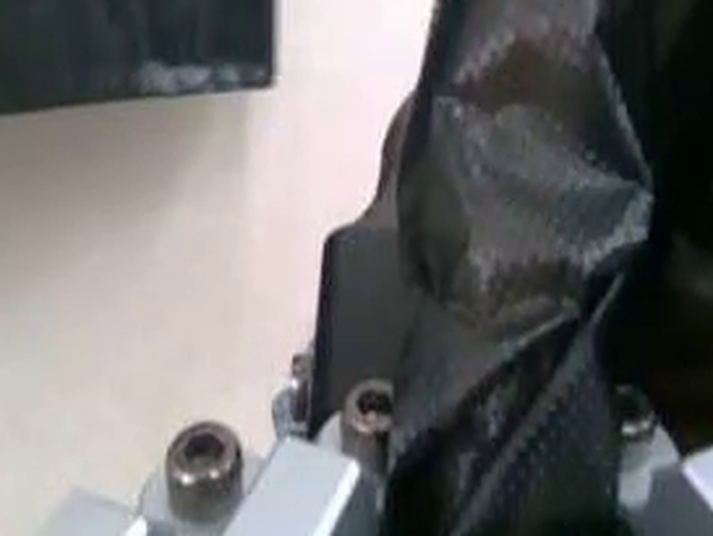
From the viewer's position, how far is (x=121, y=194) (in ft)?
1.456

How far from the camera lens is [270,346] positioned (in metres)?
0.536

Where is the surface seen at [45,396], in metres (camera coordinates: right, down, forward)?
(-0.162, 0.050, 0.448)

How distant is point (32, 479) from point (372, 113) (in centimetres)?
25.5

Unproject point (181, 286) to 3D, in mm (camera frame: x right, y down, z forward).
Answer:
(-99, 7, 483)

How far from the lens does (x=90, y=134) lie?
42.5cm

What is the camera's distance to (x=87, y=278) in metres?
0.444

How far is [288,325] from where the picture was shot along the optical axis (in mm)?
540

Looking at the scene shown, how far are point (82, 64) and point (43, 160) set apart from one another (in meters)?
0.081

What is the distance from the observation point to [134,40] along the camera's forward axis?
1.197 feet

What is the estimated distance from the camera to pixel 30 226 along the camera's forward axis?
417mm

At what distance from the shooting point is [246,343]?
0.525m

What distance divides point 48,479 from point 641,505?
0.424 metres

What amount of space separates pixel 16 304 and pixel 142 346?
75 millimetres

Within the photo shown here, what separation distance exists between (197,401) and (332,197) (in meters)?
0.125

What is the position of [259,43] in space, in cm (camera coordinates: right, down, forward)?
(-4.9, -8.7, 43.1)

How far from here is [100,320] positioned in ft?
1.495
